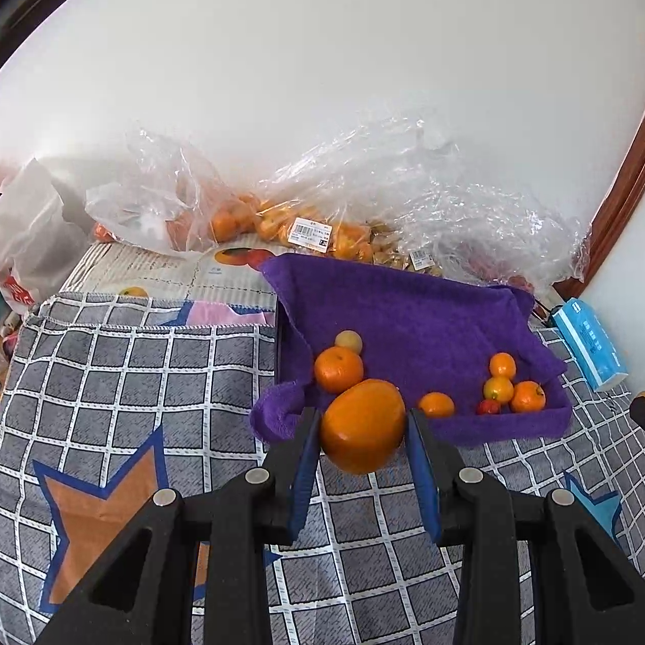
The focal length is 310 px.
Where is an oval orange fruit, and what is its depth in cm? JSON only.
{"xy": [437, 405], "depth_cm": 25.9}
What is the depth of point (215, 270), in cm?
33.2
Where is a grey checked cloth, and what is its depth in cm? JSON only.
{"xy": [363, 575], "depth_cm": 16.9}
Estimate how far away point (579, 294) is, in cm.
65.5
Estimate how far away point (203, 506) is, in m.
0.066
